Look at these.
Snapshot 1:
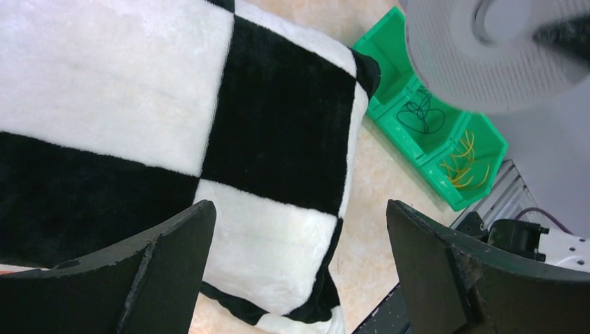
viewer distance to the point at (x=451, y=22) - 33 centimetres
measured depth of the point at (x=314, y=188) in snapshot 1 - 29 centimetres
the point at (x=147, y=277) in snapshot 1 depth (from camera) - 8 centimetres
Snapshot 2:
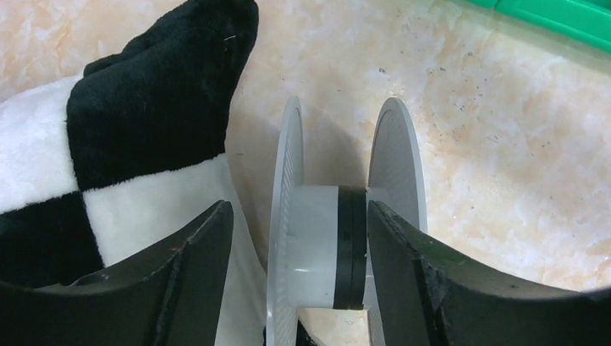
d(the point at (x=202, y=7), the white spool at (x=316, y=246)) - 19 centimetres
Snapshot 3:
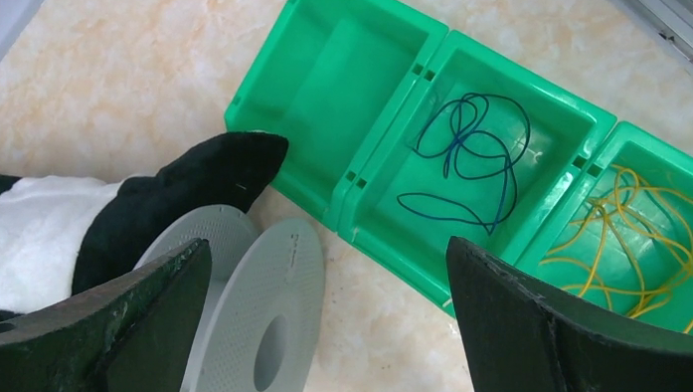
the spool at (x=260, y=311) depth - 28 centimetres
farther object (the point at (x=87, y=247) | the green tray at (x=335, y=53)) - The green tray at (x=335, y=53)
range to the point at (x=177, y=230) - 28 centimetres
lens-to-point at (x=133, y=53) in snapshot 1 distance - 21 centimetres
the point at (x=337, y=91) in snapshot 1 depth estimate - 32 centimetres
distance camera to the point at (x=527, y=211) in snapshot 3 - 30 centimetres
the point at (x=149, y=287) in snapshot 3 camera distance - 10 centimetres
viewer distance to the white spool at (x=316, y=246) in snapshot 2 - 20 centimetres
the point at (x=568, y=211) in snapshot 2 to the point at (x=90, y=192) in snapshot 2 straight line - 39 centimetres
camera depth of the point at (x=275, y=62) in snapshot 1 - 28 centimetres
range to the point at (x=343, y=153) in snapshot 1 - 32 centimetres
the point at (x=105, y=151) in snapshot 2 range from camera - 19 centimetres
